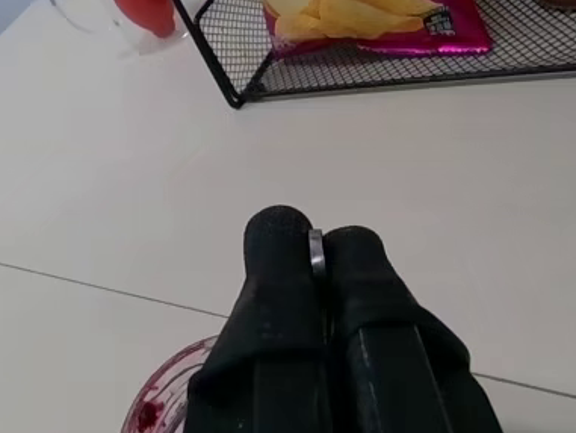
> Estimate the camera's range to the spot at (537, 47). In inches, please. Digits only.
12.2
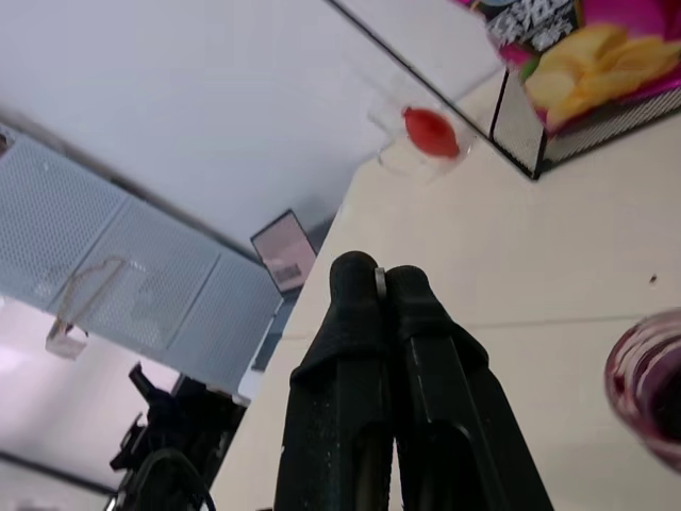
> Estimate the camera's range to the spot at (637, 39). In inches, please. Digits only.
10.9
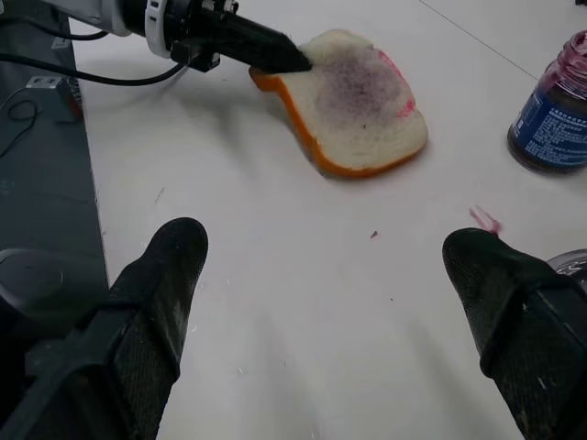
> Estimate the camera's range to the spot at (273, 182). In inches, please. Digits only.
10.4
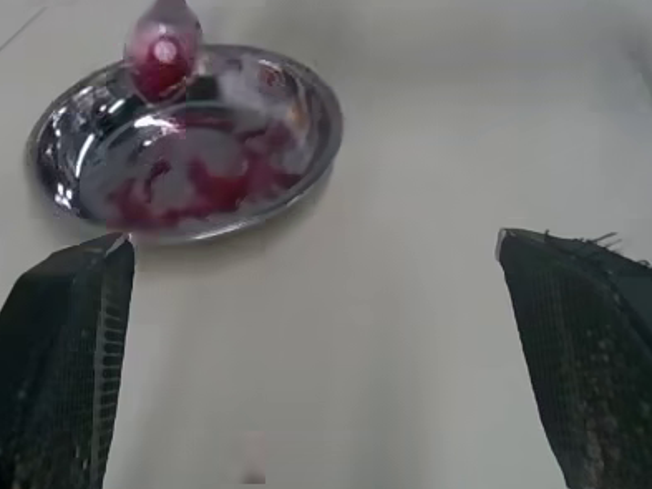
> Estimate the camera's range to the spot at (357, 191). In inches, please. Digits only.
11.4
